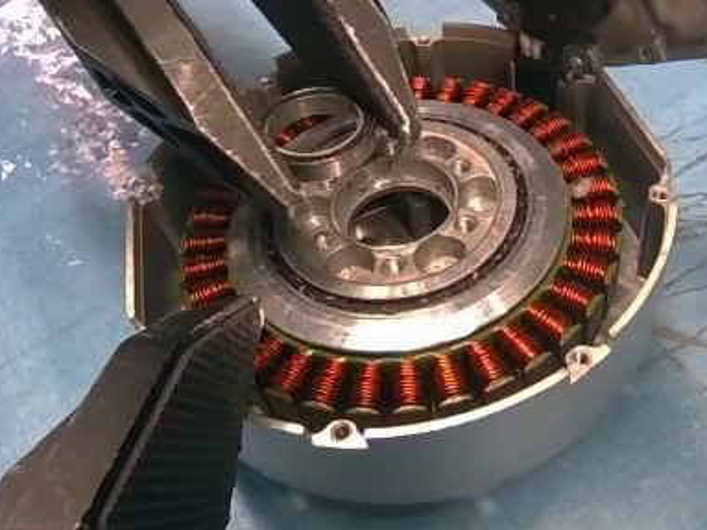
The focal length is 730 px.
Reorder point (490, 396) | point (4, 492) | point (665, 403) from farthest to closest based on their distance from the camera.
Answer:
point (665, 403) → point (490, 396) → point (4, 492)

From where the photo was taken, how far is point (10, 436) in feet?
0.50

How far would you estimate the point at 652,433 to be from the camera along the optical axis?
0.414 feet

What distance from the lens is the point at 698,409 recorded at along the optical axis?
0.13 meters

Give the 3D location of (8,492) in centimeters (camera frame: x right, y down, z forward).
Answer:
(-2.9, 1.9, 6.4)

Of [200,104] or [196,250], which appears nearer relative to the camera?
[200,104]

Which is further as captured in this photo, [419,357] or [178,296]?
[178,296]

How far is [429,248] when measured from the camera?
124mm

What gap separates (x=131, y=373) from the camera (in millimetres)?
77

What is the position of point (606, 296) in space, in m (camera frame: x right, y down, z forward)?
(0.042, 0.005, 0.117)

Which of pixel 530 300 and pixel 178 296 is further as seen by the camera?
pixel 178 296

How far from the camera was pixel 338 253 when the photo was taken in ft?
0.41

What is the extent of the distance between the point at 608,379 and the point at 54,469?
76 mm

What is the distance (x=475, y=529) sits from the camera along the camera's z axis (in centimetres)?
12.4

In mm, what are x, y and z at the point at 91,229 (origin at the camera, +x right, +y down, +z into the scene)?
(-64, -9, 185)

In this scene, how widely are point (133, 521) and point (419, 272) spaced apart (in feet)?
0.21

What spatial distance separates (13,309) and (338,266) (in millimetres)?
89

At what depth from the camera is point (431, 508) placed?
0.417 feet

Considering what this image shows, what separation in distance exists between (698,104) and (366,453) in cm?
12.6

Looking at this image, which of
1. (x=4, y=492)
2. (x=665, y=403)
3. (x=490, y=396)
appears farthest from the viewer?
(x=665, y=403)

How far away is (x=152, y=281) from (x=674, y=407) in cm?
9.6

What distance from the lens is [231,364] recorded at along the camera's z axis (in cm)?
9.2

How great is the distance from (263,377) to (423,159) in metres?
0.05
